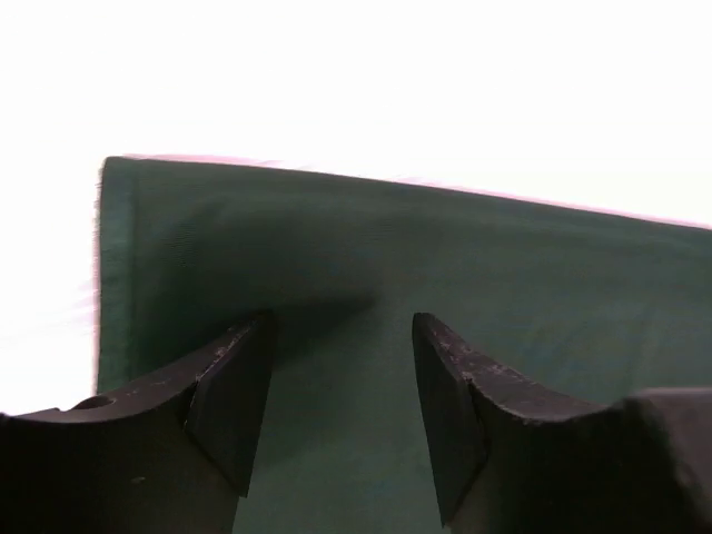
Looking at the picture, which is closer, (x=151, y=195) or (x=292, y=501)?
(x=151, y=195)

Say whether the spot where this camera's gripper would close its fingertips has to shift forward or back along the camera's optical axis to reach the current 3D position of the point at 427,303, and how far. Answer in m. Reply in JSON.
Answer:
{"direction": "forward", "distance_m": 0.019}

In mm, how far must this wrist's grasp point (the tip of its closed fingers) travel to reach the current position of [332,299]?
9

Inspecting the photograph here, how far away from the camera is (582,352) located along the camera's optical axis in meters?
0.21

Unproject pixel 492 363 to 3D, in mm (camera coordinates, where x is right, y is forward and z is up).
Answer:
(29, 96, -20)

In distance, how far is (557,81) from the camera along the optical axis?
0.16 meters

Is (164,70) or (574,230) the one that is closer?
(164,70)

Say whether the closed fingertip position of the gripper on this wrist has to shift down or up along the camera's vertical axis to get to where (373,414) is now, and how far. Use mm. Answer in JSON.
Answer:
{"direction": "down", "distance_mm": 40}

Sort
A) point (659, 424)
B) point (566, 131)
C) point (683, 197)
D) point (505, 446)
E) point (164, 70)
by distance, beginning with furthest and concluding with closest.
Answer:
point (683, 197) > point (566, 131) > point (164, 70) > point (505, 446) > point (659, 424)

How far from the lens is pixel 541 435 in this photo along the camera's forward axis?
0.06 m

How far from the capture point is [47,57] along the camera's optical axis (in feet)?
0.36

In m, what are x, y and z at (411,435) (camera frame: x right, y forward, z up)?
(0.022, 0.184, -0.069)

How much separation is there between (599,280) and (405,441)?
11.3 cm

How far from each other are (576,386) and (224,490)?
0.561 ft

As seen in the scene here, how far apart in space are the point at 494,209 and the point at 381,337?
0.07m

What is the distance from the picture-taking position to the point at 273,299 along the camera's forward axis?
14.7 centimetres

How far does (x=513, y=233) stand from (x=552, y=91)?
2.14 inches

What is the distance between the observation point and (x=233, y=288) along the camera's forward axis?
0.465 feet

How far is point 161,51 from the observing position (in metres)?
0.12

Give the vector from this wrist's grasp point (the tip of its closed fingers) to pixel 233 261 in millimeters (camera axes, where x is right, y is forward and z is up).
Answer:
(-35, -10, 20)

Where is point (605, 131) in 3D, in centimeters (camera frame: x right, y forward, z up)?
(10.0, 17.5, 5.7)

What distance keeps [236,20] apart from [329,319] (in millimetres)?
98

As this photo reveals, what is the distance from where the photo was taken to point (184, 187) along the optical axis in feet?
0.42

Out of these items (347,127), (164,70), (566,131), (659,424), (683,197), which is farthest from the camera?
(683,197)

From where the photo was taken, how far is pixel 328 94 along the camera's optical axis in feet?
0.44

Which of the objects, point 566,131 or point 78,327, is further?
point 566,131

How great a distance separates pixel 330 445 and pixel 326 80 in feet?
0.44
